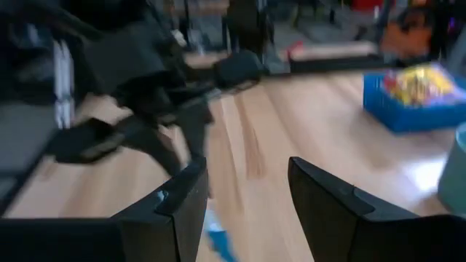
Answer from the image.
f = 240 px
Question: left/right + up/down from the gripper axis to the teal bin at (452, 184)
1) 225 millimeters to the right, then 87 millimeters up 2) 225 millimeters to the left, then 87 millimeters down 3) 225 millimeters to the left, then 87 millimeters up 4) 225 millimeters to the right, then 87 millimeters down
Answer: 4)

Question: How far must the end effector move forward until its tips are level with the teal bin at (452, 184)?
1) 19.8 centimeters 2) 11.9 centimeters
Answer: 2)

